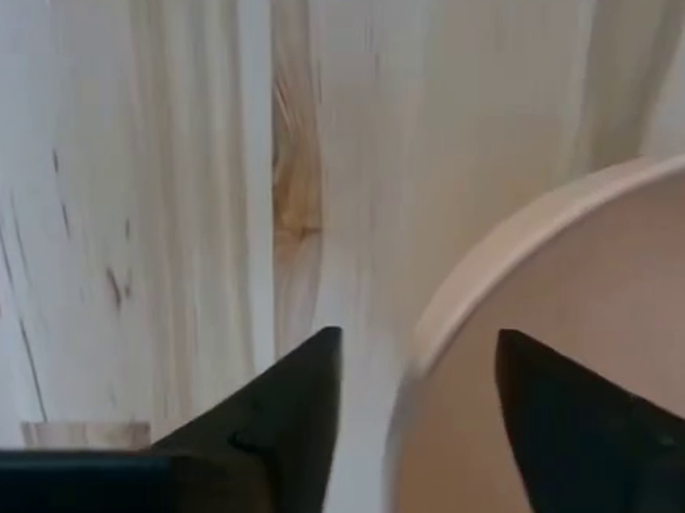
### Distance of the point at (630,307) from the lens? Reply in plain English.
In this image, the depth of the point at (630,307) is roughly 168 millimetres.

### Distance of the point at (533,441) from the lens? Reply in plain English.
In this image, the depth of the point at (533,441) is roughly 84 millimetres.

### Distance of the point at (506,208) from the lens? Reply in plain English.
In this image, the depth of the point at (506,208) is roughly 163 millimetres.

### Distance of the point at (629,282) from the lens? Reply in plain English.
In this image, the depth of the point at (629,282) is roughly 164 millimetres.

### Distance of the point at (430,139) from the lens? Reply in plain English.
In this image, the depth of the point at (430,139) is roughly 158 millimetres.

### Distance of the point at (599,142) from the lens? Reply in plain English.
In this image, the depth of the point at (599,142) is roughly 158 millimetres.

